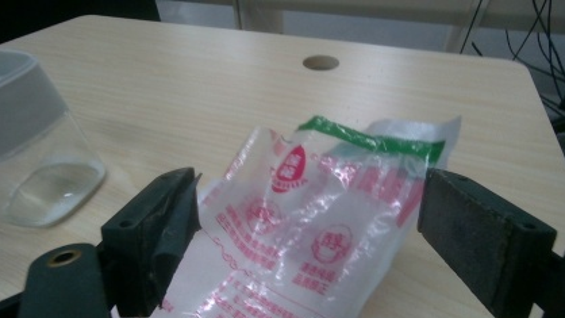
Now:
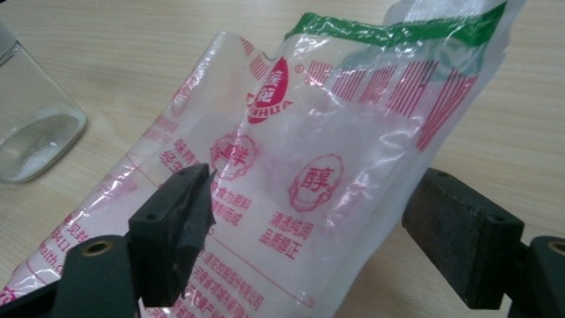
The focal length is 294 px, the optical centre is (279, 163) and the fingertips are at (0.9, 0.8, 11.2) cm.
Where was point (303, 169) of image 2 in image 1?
[321, 233]
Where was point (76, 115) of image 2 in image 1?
[95, 166]
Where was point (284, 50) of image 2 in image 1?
[300, 139]
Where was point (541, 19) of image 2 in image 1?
[482, 121]
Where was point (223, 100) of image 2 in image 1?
[254, 173]
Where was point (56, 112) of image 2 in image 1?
[71, 161]
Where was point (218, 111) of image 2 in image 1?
[252, 183]
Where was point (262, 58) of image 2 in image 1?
[281, 141]
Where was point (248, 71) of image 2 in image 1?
[271, 150]
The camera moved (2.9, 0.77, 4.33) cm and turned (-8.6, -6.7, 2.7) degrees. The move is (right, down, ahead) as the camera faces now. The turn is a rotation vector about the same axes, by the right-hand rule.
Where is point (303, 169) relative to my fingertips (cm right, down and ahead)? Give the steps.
Match in image 1: (321, 233)
Lens distortion: small
Corrected for the turn = (321, 233) rotated by (8.6, 6.7, -2.7) degrees = (358, 186)
Parallax in x = 358 - 303 = 55 px
Pixels from centre = 358 - 279 = 79 px
Depth = (focal length × move right - pixels from centre × move ahead) / parallax = (294 × 2.9 - 79 × 4.33) / 55 = (852.6 - 342.07) / 55 = 510.53 / 55 = 9.3 cm
Right of the camera = (x - centre x) × depth / focal length = (303 - 279) × 9.3 / 294 = 0.8 cm
Down from the camera = (y - centre y) × depth / focal length = (169 - 163) × 9.3 / 294 = 0.2 cm
Offset = (right, down, depth) - fingertips = (0.8, 0.2, 9.3) - (0.9, 0.8, 11.2) = (-0.1, -0.6, -1.9) cm
Would closing now pinch that exact spot? maybe
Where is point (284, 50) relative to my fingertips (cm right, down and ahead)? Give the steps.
Match in image 1: (300, 139)
Lens distortion: small
Corrected for the turn = (300, 139) rotated by (8.6, 6.7, -2.7) degrees = (334, 91)
Parallax in x = 334 - 284 = 50 px
Pixels from centre = 334 - 279 = 55 px
Depth = (focal length × move right - pixels from centre × move ahead) / parallax = (294 × 2.9 - 55 × 4.33) / 50 = (852.6 - 238.15) / 50 = 614.45 / 50 = 12.3 cm
Right of the camera = (x - centre x) × depth / focal length = (284 - 279) × 12.3 / 294 = 0.2 cm
Down from the camera = (y - centre y) × depth / focal length = (50 - 163) × 12.3 / 294 = -4.7 cm
Offset = (right, down, depth) - fingertips = (0.2, -4.7, 12.3) - (0.9, 0.8, 11.2) = (-0.7, -5.5, 1.1) cm
Would closing now pinch that exact spot? no
